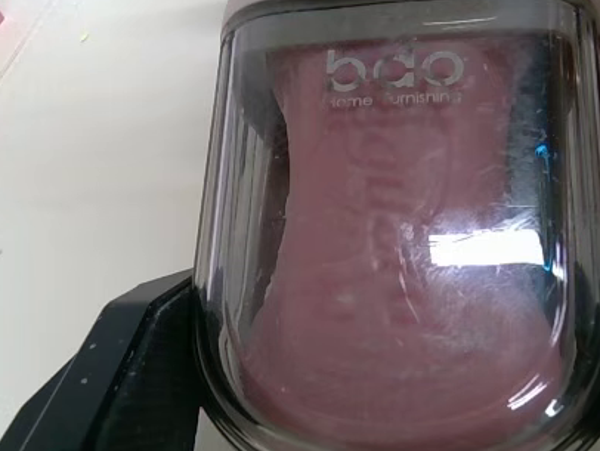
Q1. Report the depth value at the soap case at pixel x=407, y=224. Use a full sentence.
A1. In camera coordinates, the soap case at pixel x=407, y=224 has a depth of 83 mm.

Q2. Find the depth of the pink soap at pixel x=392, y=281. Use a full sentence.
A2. The distance from the camera to the pink soap at pixel x=392, y=281 is 80 mm.

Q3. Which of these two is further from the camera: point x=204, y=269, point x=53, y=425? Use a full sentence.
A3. Of point x=204, y=269 and point x=53, y=425, the one farther from the camera is point x=204, y=269.

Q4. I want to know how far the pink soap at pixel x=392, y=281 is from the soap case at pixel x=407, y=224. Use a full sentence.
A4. As the crow flies, the pink soap at pixel x=392, y=281 to the soap case at pixel x=407, y=224 is 9 mm.

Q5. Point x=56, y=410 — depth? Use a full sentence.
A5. Point x=56, y=410 is at a depth of 63 mm.

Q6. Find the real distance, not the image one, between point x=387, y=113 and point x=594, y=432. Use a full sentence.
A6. Going straight from point x=387, y=113 to point x=594, y=432 covers 55 mm.

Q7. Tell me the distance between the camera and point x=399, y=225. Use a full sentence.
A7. As far as I can tell, point x=399, y=225 is 83 mm from the camera.

